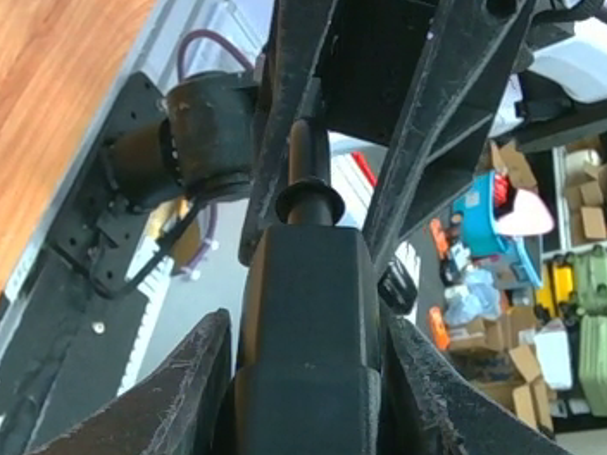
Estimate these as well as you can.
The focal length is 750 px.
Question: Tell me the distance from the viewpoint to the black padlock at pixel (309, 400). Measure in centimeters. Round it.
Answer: 10 centimeters from the camera.

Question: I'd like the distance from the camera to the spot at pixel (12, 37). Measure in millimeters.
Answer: It's 544 millimeters away.

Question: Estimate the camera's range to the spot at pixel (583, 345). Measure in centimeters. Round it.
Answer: 396 centimeters.

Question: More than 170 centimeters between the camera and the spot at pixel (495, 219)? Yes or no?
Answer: Yes

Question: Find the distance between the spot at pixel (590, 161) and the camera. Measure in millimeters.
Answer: Somewhere near 4736 millimeters.

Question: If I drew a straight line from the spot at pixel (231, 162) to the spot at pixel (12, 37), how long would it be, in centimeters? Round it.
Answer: It comes to 19 centimeters.

